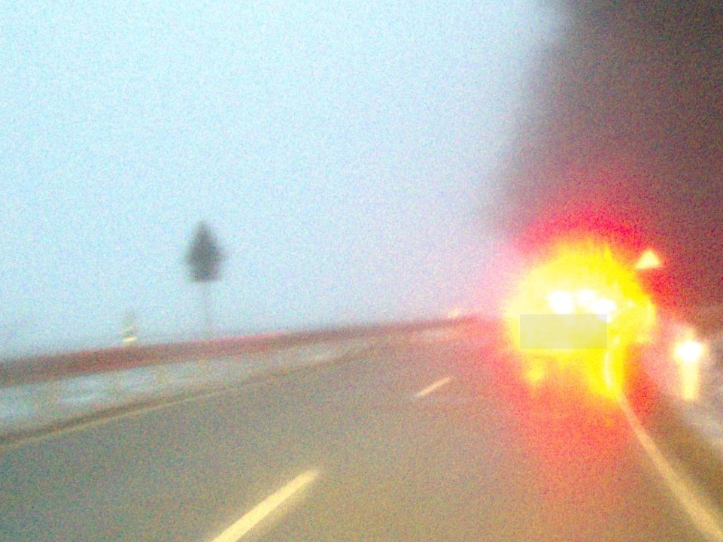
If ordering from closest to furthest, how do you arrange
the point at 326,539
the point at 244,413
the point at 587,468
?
the point at 326,539, the point at 587,468, the point at 244,413

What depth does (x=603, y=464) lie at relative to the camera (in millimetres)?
10618

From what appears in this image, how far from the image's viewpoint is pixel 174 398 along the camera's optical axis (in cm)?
1738

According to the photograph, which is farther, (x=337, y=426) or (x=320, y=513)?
(x=337, y=426)

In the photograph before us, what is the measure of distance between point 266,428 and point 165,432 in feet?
3.82

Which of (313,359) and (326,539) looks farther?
(313,359)

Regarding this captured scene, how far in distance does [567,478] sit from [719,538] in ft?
8.29

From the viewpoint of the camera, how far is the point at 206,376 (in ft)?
70.6

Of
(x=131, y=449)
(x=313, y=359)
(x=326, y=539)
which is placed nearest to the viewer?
(x=326, y=539)

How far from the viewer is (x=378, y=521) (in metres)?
8.11

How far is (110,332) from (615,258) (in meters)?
27.0

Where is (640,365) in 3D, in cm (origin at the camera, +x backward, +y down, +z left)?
(-2118, 161, -495)

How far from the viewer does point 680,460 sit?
1080cm

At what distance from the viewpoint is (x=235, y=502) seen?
8.86 meters

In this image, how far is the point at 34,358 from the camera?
14.8 metres

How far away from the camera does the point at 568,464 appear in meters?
10.7

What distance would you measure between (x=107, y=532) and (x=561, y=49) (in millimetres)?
30530

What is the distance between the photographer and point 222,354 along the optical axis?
21939 mm

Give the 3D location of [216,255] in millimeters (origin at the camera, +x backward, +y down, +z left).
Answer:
(-22527, -264, 2619)

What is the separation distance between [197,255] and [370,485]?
13475mm

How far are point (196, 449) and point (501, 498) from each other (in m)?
4.07

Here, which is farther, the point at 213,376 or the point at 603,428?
the point at 213,376

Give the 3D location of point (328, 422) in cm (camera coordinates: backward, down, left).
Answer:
(-1415, 167, 37)
